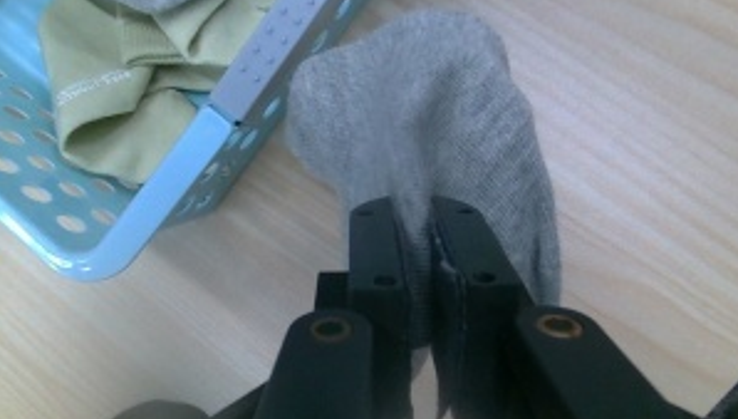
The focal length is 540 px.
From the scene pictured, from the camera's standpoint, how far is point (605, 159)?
0.206 metres

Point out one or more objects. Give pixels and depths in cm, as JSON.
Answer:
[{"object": "yellowish sock", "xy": [130, 80], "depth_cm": 20.7}, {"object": "grey sock", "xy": [434, 125], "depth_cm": 12.9}]

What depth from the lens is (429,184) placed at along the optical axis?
0.128m

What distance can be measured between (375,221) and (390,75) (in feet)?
0.168

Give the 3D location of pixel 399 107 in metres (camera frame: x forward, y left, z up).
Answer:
(0.129, -0.007, 0.024)

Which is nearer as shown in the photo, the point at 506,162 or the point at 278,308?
the point at 506,162

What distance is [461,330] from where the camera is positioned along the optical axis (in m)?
0.079

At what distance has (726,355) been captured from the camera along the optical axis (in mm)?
204

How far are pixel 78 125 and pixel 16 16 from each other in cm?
9.4

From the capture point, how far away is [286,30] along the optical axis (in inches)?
5.42

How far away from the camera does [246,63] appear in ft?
0.459

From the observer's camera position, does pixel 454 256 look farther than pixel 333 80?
No

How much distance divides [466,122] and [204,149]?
0.228ft

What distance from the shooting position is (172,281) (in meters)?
0.240

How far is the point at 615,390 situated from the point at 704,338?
18.1 centimetres

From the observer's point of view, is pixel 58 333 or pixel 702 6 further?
pixel 58 333

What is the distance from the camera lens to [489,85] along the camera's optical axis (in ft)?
0.410

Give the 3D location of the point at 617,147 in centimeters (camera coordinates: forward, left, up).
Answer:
(20.5, -9.5, 2.4)
